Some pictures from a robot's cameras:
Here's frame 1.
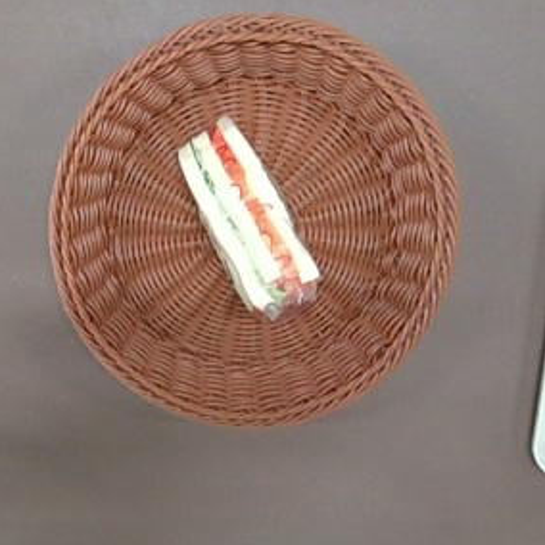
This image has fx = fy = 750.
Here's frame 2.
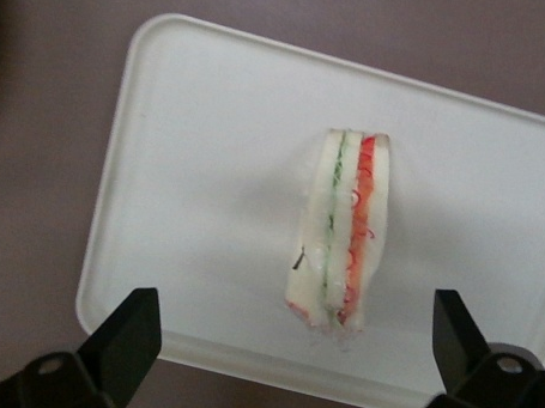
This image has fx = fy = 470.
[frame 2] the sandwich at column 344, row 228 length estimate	143 millimetres.
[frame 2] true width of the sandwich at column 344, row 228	63 millimetres.
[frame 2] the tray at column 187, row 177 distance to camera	359 millimetres.
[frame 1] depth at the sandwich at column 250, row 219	486 millimetres.
